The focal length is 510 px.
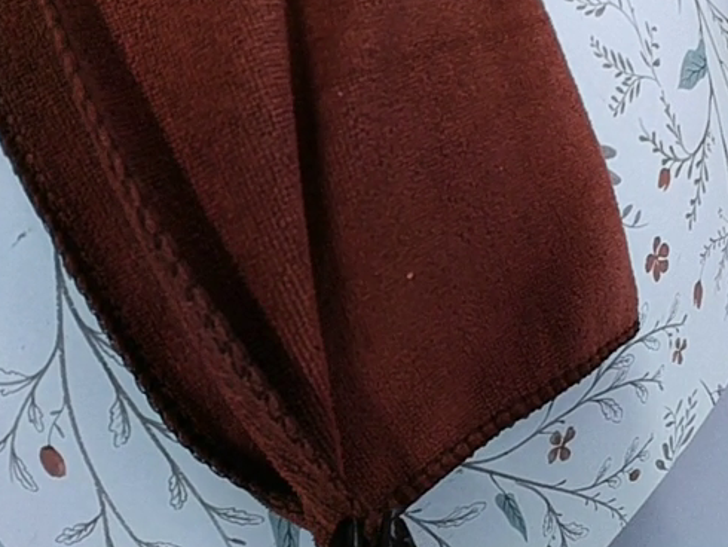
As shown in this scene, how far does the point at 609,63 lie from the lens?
0.152 metres

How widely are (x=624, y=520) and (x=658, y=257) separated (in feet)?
0.374

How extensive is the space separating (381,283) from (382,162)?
0.028m

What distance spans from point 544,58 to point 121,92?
10.8cm

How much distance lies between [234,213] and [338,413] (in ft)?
0.171

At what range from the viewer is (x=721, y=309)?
0.651 ft

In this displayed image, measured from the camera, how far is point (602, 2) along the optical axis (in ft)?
0.491

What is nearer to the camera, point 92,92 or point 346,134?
point 92,92

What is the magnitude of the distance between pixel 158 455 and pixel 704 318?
0.719 feet

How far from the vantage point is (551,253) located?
0.134m

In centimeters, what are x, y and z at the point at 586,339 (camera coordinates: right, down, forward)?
(6.6, 2.0, 14.1)

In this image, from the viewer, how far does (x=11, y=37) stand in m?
0.079

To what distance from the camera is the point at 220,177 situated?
0.312 feet

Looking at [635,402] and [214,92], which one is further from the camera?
[635,402]

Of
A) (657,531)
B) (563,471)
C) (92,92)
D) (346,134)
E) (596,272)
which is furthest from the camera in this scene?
(657,531)

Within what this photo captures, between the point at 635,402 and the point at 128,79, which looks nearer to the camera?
the point at 128,79

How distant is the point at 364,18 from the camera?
0.109 meters

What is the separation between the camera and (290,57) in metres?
0.104

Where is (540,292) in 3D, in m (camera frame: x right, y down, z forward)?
(0.049, 0.005, 0.135)

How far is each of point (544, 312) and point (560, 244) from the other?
20 millimetres

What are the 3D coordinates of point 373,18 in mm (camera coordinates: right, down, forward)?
(2, -60, 110)

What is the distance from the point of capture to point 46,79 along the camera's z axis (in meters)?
0.083

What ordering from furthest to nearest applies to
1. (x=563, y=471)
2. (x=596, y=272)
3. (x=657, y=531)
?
(x=657, y=531), (x=563, y=471), (x=596, y=272)
